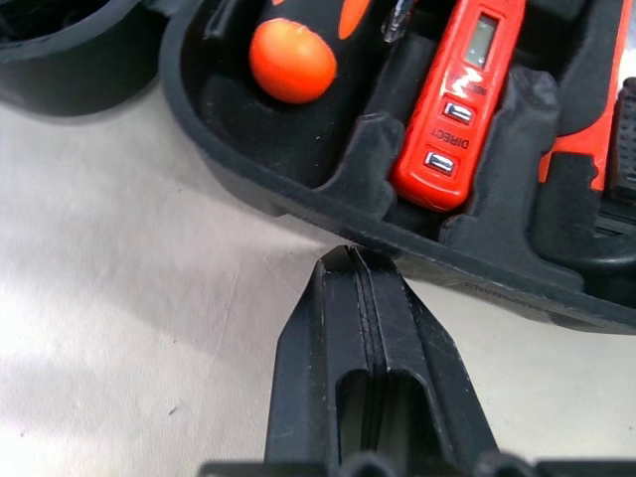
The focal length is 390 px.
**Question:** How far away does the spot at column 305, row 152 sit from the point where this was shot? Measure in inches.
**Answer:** 4.1 in.

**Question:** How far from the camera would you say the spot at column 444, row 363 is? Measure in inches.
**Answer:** 2.4 in.

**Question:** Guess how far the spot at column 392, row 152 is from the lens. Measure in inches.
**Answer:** 3.8 in.

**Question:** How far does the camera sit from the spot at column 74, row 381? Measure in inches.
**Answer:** 3.7 in.

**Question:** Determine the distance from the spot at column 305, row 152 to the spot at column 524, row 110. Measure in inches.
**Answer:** 2.4 in.

